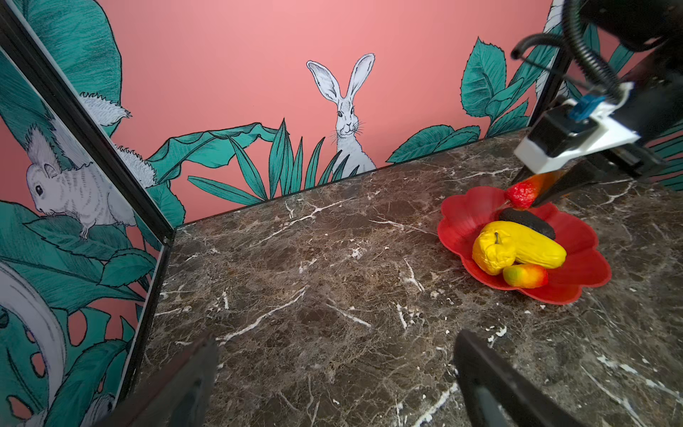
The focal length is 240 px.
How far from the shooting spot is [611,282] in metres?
0.400

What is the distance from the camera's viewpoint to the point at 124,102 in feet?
1.539

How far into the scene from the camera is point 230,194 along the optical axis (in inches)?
25.49

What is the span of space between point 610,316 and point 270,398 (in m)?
0.517

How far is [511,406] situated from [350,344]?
0.338m

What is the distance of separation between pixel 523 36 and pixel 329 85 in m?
0.560

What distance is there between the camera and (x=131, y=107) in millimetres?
477

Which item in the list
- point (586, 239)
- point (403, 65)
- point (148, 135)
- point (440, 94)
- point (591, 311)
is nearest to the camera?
point (591, 311)

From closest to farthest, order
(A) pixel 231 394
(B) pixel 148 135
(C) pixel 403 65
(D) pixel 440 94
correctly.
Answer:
(A) pixel 231 394, (B) pixel 148 135, (C) pixel 403 65, (D) pixel 440 94

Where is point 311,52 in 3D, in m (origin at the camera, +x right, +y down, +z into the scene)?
(-0.053, -0.317, 0.528)

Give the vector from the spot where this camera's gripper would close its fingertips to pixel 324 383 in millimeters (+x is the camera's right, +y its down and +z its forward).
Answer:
(-15, 184, 245)

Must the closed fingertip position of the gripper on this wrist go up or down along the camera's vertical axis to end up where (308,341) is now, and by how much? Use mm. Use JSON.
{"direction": "down", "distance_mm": 151}

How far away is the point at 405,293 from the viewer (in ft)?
1.387

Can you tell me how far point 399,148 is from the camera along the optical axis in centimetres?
74.1

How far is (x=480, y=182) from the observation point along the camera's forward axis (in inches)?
24.34

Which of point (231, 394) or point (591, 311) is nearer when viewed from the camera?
point (231, 394)

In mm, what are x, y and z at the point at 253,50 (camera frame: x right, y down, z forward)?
(-168, -298, 492)

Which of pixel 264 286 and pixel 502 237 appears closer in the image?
pixel 502 237

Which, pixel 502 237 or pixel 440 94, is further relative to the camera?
pixel 440 94

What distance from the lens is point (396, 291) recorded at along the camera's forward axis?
42.9 cm

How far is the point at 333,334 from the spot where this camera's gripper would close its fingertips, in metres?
0.325

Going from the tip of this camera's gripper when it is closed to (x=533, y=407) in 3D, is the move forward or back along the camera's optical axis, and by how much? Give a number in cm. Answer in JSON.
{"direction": "back", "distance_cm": 3.2}

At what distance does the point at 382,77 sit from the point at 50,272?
2.324 feet

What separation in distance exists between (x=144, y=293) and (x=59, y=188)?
248mm

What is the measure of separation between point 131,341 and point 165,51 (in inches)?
20.23

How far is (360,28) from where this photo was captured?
532 millimetres

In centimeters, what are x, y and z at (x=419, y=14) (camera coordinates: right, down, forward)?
(19.3, -41.3, 55.2)
